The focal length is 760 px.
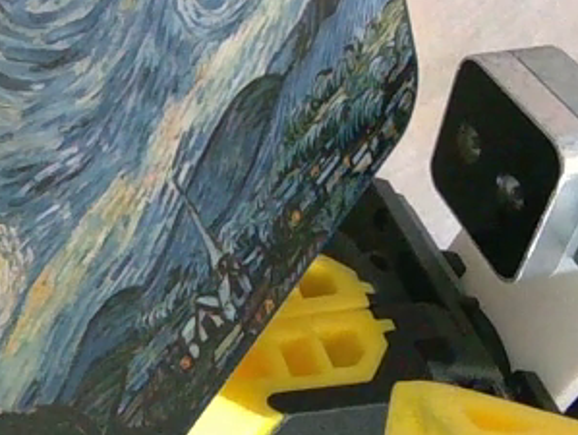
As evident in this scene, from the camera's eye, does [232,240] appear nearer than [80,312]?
No

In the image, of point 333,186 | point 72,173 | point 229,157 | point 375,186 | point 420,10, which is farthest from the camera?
point 420,10

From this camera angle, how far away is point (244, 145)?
12.9cm

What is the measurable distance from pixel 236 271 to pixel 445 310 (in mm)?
84

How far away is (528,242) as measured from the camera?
7.03 inches

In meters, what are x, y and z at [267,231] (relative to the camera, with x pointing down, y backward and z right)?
(0.002, -0.141, -0.004)

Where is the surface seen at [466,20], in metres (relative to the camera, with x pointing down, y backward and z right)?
(-0.095, -0.376, 0.084)

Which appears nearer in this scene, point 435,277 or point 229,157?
point 229,157

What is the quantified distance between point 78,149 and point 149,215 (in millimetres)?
19

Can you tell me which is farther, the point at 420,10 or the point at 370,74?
the point at 420,10

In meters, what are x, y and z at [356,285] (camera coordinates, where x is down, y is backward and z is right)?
(0.017, -0.201, 0.016)

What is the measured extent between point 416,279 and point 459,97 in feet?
0.166

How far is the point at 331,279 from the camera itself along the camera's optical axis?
0.656 ft

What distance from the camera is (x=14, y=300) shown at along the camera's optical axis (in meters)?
0.097

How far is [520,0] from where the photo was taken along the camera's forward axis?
426 millimetres

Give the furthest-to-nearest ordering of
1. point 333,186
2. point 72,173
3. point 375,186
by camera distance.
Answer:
point 375,186 > point 333,186 > point 72,173

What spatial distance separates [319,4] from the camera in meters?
0.136

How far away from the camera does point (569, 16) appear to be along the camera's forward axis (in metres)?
0.498

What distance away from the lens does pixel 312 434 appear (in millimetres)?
175

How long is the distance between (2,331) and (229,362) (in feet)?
0.178

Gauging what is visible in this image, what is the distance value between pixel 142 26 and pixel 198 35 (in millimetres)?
12

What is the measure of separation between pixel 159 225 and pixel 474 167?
9.9 cm

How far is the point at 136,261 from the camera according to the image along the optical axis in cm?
11.5
